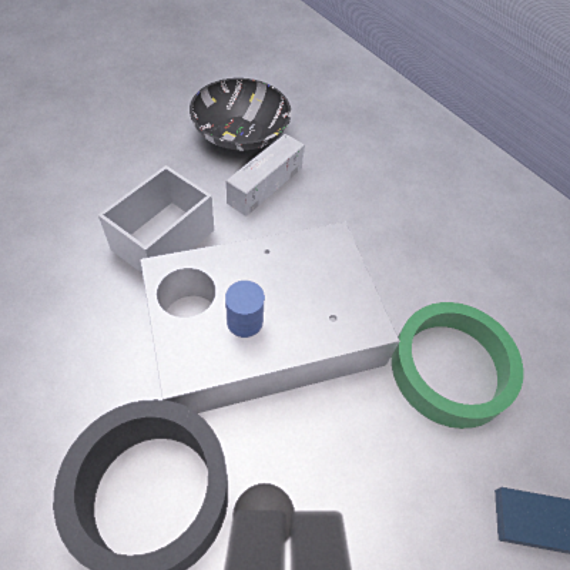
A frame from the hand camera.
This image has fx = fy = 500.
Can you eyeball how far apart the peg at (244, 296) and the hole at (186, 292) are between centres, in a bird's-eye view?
approx. 2.0 in
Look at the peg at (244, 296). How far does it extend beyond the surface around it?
approx. 1.3 in
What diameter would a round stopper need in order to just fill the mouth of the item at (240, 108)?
approx. 3.9 in
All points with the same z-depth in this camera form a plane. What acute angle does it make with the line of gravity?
approx. 57 degrees
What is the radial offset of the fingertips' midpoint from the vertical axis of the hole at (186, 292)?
approx. 7.8 in
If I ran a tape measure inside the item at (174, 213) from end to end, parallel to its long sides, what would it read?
approx. 2.8 in
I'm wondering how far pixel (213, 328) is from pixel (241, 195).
approx. 5.8 in
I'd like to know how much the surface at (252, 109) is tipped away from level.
approx. 31 degrees
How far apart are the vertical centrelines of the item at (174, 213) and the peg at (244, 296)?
approx. 5.1 in
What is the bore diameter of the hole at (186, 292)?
approx. 1.7 in
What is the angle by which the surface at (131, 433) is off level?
approx. 90 degrees
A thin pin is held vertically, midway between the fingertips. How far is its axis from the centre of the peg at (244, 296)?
approx. 6.5 in
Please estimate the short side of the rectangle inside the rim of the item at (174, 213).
approx. 1.9 in
